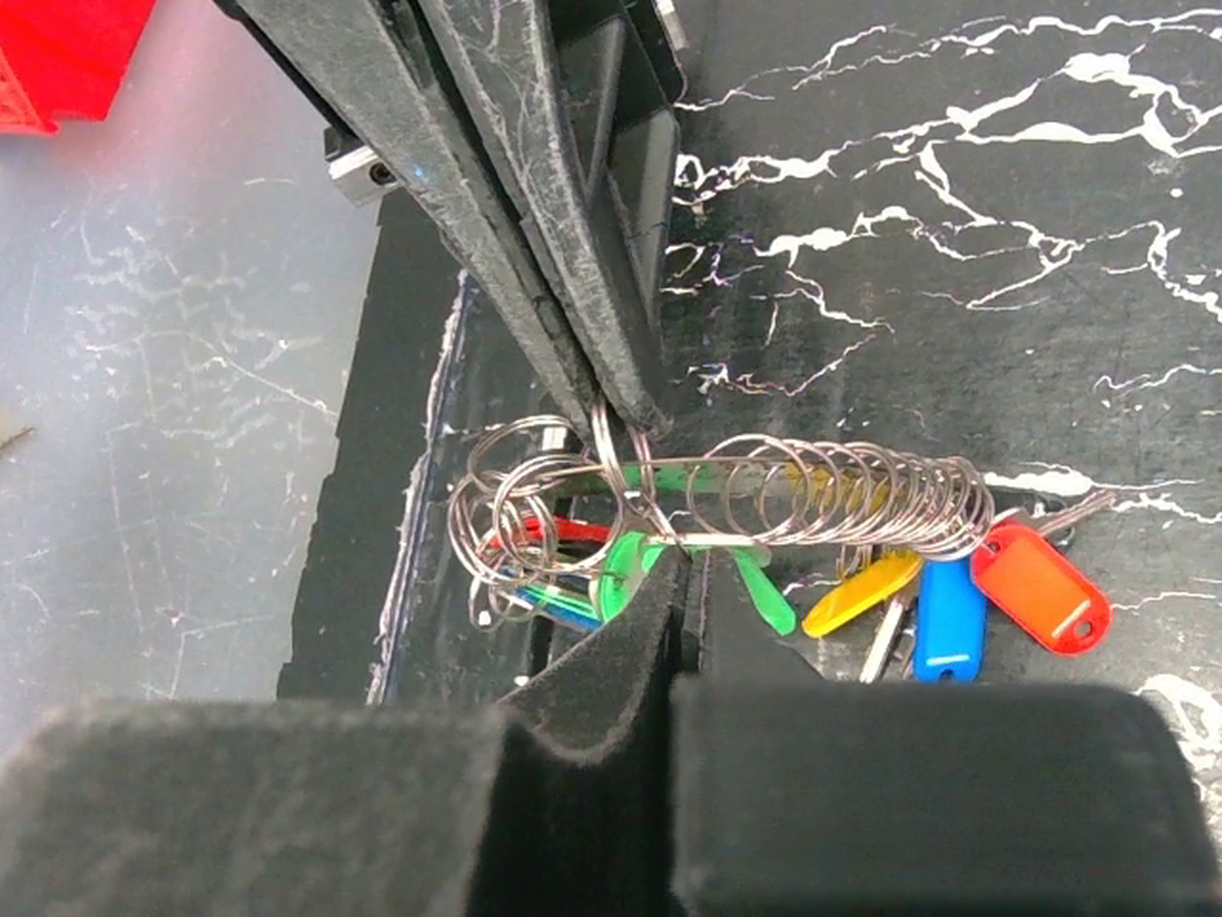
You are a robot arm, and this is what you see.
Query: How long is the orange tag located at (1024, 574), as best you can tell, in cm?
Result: 3.9 centimetres
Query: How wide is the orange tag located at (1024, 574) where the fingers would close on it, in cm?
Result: 2.0 centimetres
